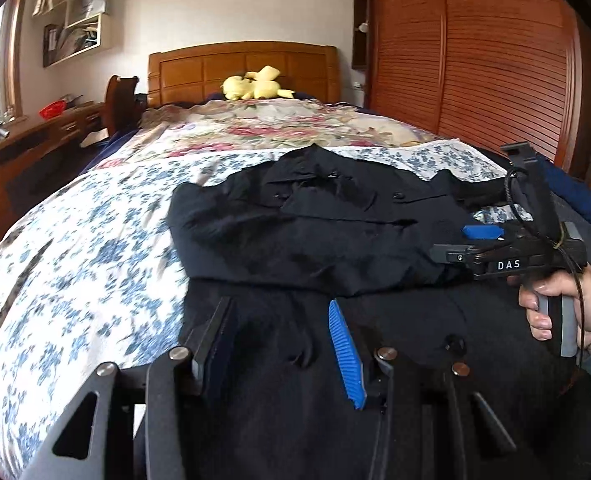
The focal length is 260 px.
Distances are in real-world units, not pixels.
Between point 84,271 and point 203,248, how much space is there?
190mm

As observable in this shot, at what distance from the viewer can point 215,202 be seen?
34.0 centimetres

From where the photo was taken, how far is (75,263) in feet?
0.89

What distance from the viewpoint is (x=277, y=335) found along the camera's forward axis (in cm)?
19.4

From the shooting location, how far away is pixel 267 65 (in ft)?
4.83

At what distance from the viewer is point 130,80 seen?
982 mm

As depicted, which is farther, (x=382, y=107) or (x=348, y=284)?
(x=382, y=107)

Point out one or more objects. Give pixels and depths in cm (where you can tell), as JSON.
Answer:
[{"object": "wooden wardrobe", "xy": [475, 58]}, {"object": "yellow plush toy", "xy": [256, 85], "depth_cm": 146.9}, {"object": "blue-flowered sheet", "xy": [79, 253], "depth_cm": 29.0}, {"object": "desk", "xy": [17, 149]}, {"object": "pink-flowered quilt", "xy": [266, 128]}, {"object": "wooden headboard", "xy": [246, 62], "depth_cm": 150.2}]

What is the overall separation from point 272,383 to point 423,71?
4.879 feet

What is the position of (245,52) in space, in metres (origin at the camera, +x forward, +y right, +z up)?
(1.470, -0.348, 1.370)

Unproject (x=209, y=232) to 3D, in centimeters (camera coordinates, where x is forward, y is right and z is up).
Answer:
(29.4, -10.3, 0.9)

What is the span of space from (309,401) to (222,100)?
5.590 feet

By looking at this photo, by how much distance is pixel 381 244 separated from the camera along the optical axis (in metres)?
0.31

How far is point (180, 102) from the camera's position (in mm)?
1470

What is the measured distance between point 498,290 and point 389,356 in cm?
25.3

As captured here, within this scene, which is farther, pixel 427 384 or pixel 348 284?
pixel 348 284

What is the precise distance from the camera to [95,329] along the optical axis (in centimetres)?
18.7

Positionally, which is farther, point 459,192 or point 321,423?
point 459,192
